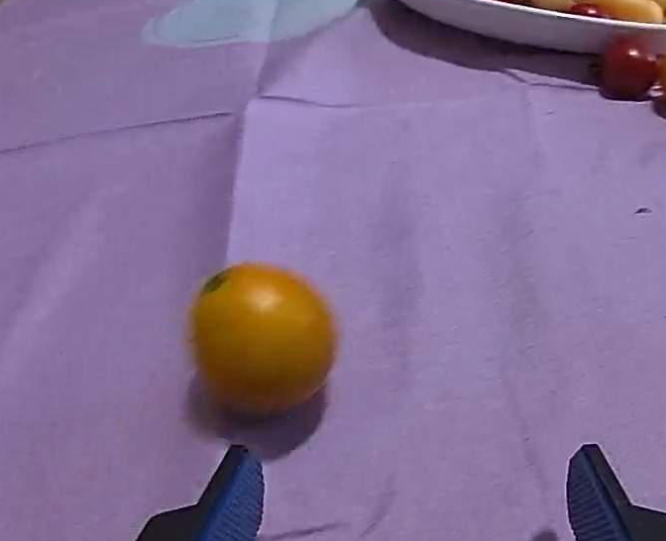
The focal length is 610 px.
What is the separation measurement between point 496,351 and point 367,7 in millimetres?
294

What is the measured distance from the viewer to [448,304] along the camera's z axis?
0.177m

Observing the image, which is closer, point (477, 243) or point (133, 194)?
point (477, 243)

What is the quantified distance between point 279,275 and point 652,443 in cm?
10.3

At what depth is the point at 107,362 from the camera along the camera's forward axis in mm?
173

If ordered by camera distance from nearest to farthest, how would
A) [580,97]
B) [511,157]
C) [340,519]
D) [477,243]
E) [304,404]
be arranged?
[340,519] → [304,404] → [477,243] → [511,157] → [580,97]

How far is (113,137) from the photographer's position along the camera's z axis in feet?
0.896

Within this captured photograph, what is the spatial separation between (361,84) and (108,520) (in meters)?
0.226

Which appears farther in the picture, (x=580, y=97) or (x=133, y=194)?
(x=580, y=97)

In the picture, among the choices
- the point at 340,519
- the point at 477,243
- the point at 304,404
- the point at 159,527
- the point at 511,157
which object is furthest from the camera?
the point at 511,157

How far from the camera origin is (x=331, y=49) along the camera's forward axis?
327mm

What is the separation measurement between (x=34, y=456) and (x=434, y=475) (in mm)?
109

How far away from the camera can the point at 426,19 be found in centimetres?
35.7

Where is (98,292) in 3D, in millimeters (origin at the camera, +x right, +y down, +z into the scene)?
(-79, 7, 195)

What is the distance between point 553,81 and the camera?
28.2 centimetres

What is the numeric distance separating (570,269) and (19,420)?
176 mm

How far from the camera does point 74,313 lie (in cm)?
18.9

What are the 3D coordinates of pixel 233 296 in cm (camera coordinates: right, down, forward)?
(-2.3, 0.6, 13.9)

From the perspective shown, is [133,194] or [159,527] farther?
[133,194]

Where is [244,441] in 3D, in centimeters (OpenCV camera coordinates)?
(-2.3, 4.3, 15.0)

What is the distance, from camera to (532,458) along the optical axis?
0.450 ft

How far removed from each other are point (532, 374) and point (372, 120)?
145mm

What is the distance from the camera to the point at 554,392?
5.93 inches
